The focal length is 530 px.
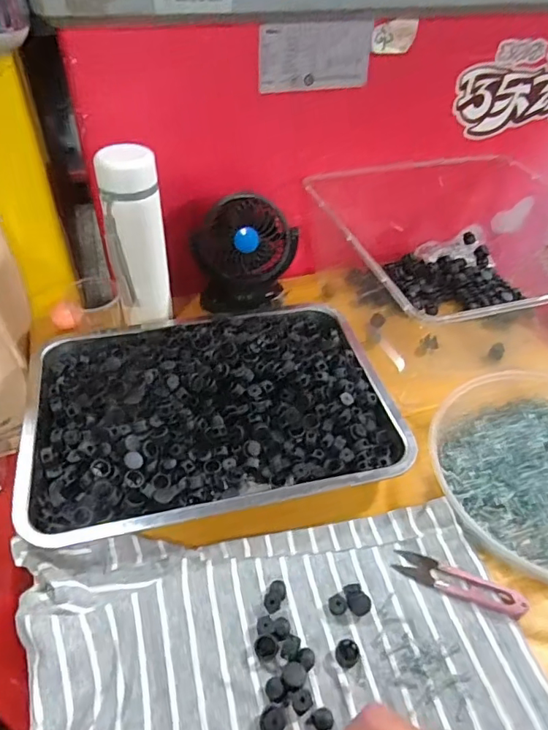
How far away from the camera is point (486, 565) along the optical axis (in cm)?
43.6

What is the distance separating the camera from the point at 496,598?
0.414 meters

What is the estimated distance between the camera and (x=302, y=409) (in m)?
0.512

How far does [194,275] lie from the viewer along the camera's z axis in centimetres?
65.3

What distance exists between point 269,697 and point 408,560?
0.153 meters

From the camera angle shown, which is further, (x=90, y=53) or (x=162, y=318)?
(x=162, y=318)

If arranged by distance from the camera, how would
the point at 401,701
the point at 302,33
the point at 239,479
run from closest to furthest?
the point at 401,701
the point at 239,479
the point at 302,33

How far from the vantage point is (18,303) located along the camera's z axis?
60.1 centimetres

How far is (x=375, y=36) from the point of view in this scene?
0.560 metres

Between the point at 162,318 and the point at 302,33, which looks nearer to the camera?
the point at 302,33

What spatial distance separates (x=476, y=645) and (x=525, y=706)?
0.149 feet

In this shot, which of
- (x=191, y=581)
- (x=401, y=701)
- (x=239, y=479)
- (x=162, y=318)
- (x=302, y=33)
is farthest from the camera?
(x=162, y=318)

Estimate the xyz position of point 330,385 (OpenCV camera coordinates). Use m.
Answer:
(0.057, 0.020, 0.527)

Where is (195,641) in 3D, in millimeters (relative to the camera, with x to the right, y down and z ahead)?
(-58, 205, 389)

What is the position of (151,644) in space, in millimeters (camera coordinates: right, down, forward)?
(-90, 206, 386)

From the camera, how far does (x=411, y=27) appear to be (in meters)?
0.562

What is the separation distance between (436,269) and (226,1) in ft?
1.343

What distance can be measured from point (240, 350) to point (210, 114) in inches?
10.59

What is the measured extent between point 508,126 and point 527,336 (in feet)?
0.917

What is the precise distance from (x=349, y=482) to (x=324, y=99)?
1.441 feet

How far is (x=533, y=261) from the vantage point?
0.871m

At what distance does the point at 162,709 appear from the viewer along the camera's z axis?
0.358 metres
